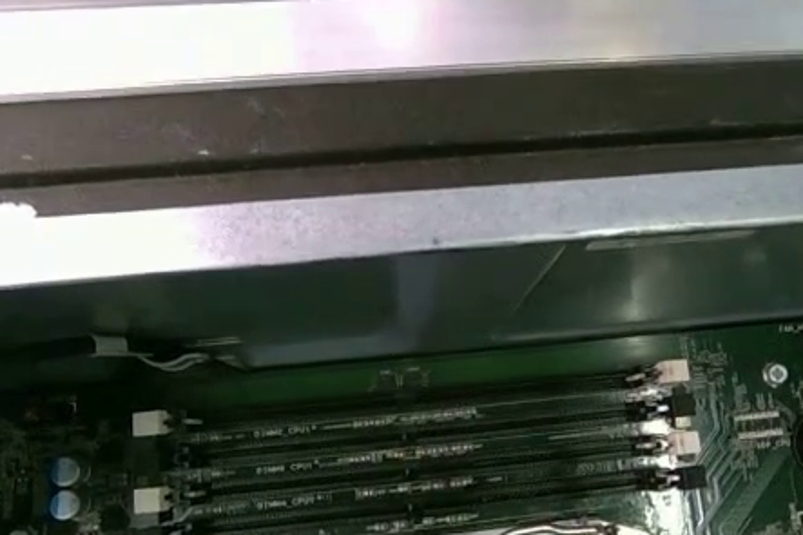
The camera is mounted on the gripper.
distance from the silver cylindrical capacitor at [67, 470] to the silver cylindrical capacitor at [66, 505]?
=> 0.9 centimetres
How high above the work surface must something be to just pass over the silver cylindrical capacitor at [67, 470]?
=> 2.5 centimetres
